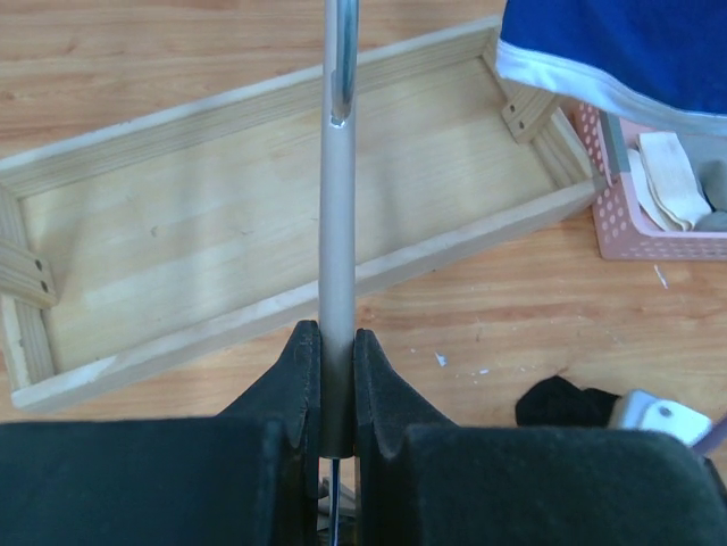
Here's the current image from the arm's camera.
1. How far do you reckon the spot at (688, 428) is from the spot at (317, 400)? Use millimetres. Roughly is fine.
approx. 283 millimetres
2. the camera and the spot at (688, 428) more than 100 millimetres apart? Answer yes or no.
yes
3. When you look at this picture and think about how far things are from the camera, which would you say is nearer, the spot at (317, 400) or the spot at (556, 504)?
the spot at (556, 504)
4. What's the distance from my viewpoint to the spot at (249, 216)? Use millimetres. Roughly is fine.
approx. 498 millimetres
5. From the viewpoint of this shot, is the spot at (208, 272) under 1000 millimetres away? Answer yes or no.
yes
